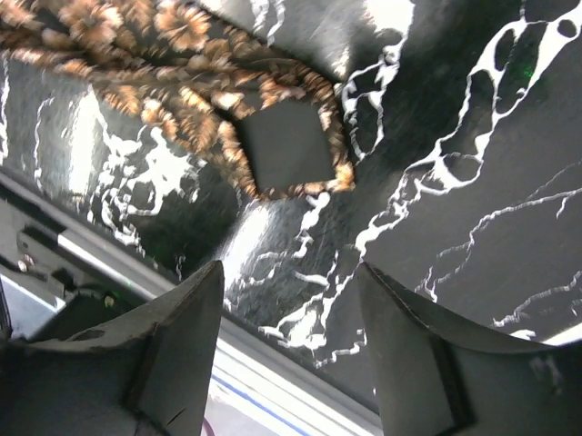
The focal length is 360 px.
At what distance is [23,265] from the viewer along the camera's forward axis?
337mm

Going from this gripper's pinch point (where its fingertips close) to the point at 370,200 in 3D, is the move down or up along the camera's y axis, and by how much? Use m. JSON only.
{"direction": "up", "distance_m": 0.031}

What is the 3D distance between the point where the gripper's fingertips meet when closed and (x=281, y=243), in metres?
0.079

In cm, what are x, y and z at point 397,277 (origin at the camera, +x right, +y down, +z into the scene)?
(6.2, 3.3, 21.2)

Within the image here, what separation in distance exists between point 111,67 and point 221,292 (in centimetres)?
10.8

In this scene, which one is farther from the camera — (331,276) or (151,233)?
(151,233)

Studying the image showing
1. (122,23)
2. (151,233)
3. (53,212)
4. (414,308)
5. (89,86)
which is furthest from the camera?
(53,212)

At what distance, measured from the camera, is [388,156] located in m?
0.174

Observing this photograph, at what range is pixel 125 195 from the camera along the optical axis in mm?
251

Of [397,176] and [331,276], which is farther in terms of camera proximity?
[331,276]

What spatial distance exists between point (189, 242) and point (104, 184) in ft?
0.239

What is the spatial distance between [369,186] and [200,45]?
0.107m

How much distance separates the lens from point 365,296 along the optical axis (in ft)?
0.448

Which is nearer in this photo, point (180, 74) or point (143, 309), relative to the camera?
point (143, 309)

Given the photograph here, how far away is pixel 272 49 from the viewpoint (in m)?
0.162

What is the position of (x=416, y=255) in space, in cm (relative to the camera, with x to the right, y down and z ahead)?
(6.9, 1.9, 20.0)

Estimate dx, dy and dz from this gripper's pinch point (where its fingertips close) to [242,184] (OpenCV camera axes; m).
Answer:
(-0.028, -0.041, 0.057)

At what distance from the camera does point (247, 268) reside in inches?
9.86

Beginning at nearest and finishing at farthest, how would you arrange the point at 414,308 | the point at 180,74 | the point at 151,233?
1. the point at 414,308
2. the point at 180,74
3. the point at 151,233

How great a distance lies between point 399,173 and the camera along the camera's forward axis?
0.581ft

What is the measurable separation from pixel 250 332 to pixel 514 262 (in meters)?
0.204

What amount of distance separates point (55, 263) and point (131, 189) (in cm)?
13.4

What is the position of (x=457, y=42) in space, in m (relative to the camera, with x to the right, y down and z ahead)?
(0.065, -0.071, 0.140)

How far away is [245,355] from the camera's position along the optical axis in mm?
314

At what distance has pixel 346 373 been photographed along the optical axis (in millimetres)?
281

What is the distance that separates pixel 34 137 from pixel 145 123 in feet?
0.336

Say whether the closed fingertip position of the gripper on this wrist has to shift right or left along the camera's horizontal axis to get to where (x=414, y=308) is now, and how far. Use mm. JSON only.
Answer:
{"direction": "right", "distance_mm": 34}
